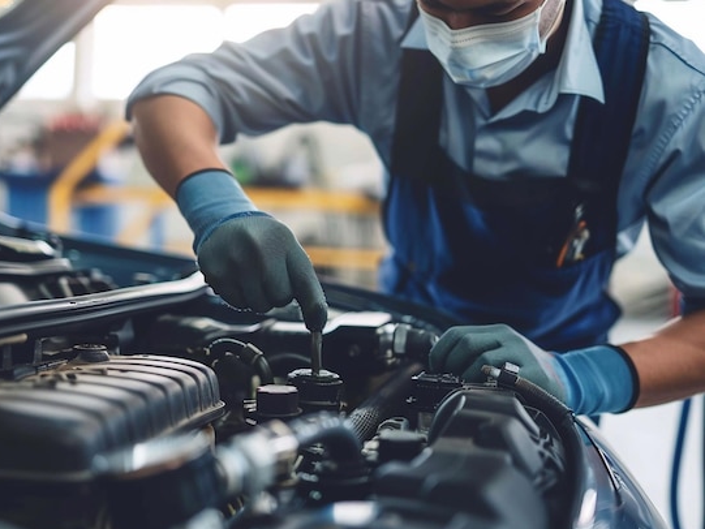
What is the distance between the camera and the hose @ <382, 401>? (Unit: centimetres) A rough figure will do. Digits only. 116
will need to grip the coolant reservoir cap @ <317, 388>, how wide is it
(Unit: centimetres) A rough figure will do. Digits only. 6
